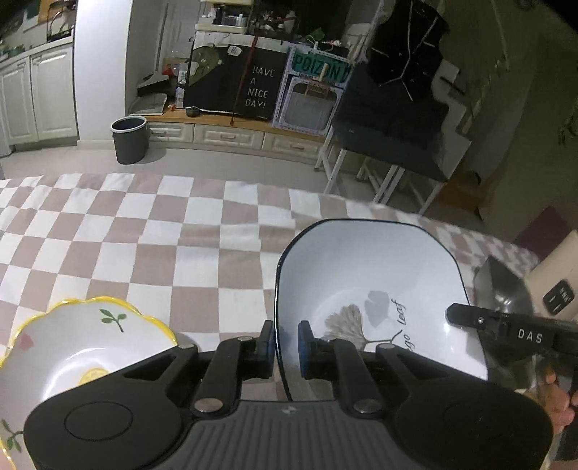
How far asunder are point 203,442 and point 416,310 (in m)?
0.202

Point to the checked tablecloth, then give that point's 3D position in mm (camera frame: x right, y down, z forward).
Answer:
(145, 246), at (-130, -16, 222)

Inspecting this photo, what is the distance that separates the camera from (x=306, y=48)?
1.229 m

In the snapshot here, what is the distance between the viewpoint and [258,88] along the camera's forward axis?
144.4 cm

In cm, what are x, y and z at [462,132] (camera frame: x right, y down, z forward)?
(141.6, -105.9, 165.0)

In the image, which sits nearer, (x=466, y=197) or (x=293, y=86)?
(x=293, y=86)

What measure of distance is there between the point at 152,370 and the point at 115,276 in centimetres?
15.9

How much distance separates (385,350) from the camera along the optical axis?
90mm

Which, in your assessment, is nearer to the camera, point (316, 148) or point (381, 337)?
point (381, 337)

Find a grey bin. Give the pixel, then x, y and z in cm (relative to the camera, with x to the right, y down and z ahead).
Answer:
(130, 139), at (-96.4, -76.4, 132.6)

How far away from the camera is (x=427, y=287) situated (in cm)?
20.7

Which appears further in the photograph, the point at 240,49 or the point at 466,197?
the point at 466,197

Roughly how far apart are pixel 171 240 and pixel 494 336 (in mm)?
299

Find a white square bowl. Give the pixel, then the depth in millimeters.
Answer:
(369, 289), 198 millimeters

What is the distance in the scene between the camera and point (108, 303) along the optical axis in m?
0.143

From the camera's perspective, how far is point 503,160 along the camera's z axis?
1.995m

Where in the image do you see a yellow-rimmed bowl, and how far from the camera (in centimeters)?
(69, 347), 13.2 centimeters

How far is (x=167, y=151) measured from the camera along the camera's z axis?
5.277 feet

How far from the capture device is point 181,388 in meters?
0.072

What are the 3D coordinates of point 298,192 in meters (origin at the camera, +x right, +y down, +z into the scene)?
(0.013, -0.087, 0.322)

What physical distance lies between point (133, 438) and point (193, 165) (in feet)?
5.758
